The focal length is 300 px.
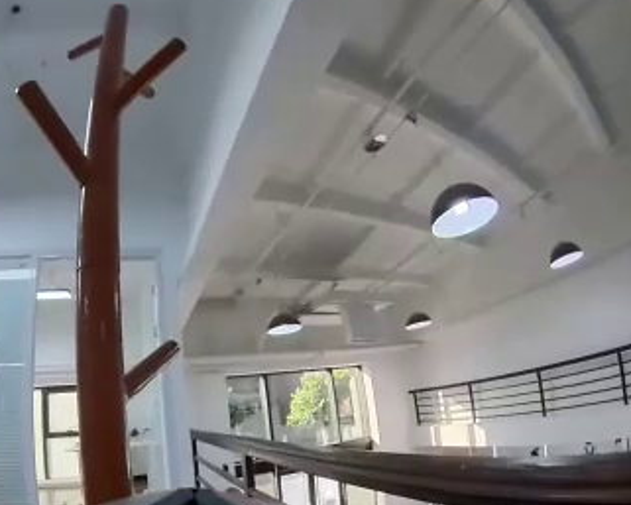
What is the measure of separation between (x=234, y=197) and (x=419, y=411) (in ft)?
22.09

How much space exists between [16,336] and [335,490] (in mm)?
6191

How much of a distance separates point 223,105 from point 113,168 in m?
1.44

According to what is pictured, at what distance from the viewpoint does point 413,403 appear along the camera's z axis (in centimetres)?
650.8

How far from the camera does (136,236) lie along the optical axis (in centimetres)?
208.2

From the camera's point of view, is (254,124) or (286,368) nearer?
(254,124)

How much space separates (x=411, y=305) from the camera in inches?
260.15

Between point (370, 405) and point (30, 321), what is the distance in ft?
20.60

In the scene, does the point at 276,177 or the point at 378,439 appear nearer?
the point at 276,177

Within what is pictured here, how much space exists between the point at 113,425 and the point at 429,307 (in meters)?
6.85

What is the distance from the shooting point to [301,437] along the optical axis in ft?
17.32

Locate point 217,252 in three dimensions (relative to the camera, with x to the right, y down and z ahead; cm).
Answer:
(-63.6, -1.8, 193.7)

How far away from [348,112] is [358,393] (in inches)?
213.54

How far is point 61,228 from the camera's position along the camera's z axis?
1.78m

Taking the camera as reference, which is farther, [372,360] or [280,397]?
[372,360]

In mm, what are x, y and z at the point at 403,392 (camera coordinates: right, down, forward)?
(2156, 2966, 6496)

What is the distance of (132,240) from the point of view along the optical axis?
80.68 inches

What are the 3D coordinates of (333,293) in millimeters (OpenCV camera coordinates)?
(368, 809, 6178)

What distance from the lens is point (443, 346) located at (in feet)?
20.61

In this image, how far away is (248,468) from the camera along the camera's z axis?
3.531ft

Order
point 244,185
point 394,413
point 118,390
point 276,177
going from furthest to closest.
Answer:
point 394,413 > point 276,177 > point 244,185 > point 118,390

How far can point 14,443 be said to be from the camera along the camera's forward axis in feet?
2.93

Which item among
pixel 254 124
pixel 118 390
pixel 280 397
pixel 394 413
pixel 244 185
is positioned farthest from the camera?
pixel 394 413
